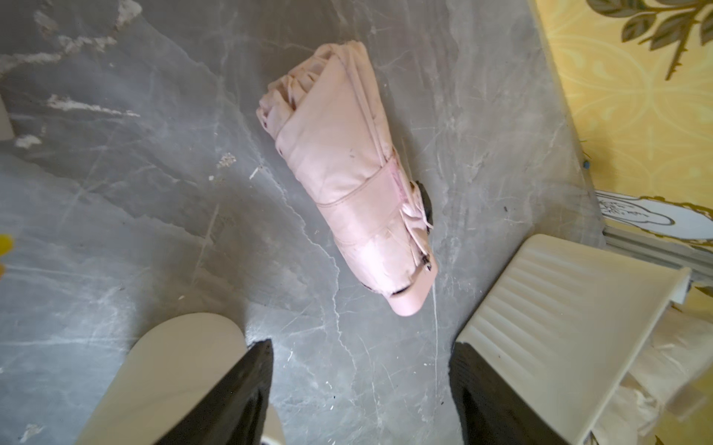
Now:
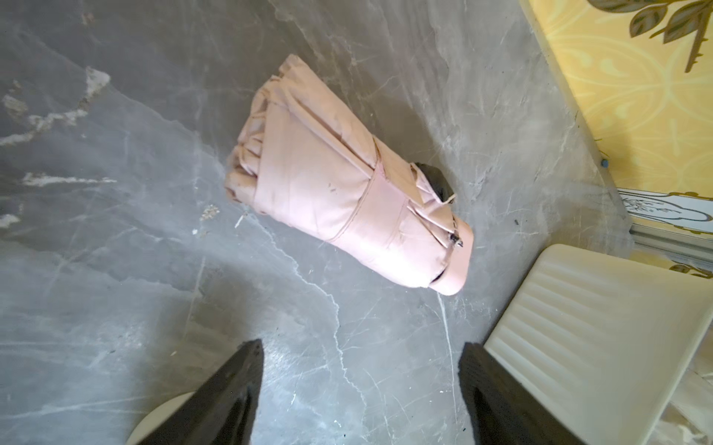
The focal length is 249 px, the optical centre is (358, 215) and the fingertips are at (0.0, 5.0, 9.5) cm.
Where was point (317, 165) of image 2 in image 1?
[348, 128]
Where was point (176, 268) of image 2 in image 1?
[190, 212]
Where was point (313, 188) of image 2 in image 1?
[336, 145]
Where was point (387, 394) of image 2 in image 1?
[376, 361]
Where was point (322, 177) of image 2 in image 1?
[348, 140]
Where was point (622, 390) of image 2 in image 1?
[589, 360]
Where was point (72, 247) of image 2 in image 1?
[91, 177]
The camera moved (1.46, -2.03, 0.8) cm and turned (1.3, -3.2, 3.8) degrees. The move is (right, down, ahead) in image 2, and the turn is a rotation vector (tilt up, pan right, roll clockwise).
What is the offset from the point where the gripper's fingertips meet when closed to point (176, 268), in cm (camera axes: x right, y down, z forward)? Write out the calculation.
Match in image 1: (190, 212)
Lens distortion: small, but non-square pixels can throw off triangulation
Depth ~ 14.0 cm
Right of the camera ~ -10.2 cm
Down from the camera ~ 2.8 cm
Offset = (right, down, depth) - fingertips = (-10.2, 2.8, 14.0) - (0.0, 5.0, 9.5) = (-10.2, -2.2, 4.5) cm
Would the fingertips close on that exact spot? no
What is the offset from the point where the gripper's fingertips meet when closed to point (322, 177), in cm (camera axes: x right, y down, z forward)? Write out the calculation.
Match in image 1: (348, 140)
Lens distortion: small, but non-square pixels can throw off triangulation
Depth ~ 11.5 cm
Right of the camera = (x - centre x) * depth / focal length = (322 - 358) * 11.5 / 249 = -1.7 cm
Down from the camera = (y - centre y) * depth / focal length = (177 - 215) * 11.5 / 249 = -1.8 cm
Offset = (right, down, depth) - fingertips = (-1.7, -1.8, 11.5) - (0.0, 5.0, 9.5) = (-1.7, -6.8, 2.0) cm
Would the fingertips close on that exact spot? no
